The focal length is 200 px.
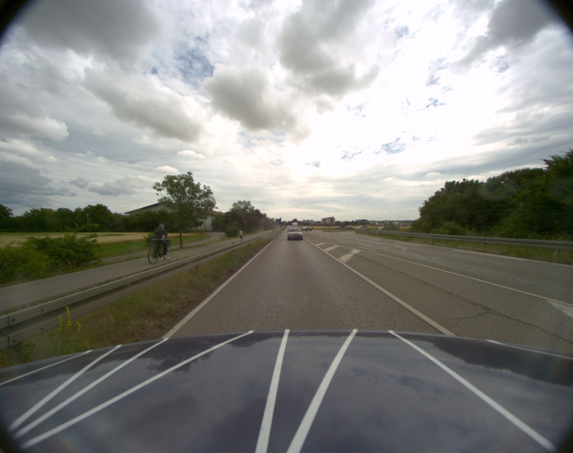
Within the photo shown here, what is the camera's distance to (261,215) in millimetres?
75845

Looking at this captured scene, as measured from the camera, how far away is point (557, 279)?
5.57 meters

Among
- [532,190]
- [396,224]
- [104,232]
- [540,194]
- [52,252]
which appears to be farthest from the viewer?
[104,232]

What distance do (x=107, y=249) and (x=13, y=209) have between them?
227 feet

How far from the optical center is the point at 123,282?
6786 millimetres

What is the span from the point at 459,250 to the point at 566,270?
4814 millimetres

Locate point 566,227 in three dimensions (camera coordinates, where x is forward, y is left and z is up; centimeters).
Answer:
(1143, -1582, 5)

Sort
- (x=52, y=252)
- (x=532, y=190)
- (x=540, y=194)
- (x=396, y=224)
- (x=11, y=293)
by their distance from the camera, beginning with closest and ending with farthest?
(x=11, y=293) < (x=52, y=252) < (x=540, y=194) < (x=532, y=190) < (x=396, y=224)

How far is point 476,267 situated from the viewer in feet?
24.0

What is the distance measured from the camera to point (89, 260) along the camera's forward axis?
31.1 ft

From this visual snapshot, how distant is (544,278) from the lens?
5718 mm

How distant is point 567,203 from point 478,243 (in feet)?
18.2

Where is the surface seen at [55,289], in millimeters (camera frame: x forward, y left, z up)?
(6048, 6983, -1821)

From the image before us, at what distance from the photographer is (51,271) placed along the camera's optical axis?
8.60 m

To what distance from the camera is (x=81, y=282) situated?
6.72 m

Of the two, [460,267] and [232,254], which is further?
[232,254]

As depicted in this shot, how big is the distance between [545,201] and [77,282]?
2381 centimetres

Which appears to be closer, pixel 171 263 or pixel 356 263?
pixel 356 263

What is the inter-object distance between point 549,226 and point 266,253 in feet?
60.3

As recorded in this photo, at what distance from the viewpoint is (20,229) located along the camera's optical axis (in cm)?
5297

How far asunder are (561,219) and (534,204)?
5.10 feet

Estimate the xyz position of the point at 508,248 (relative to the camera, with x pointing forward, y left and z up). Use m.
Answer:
(9.58, -10.50, -0.93)

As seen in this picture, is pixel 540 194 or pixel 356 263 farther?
pixel 540 194
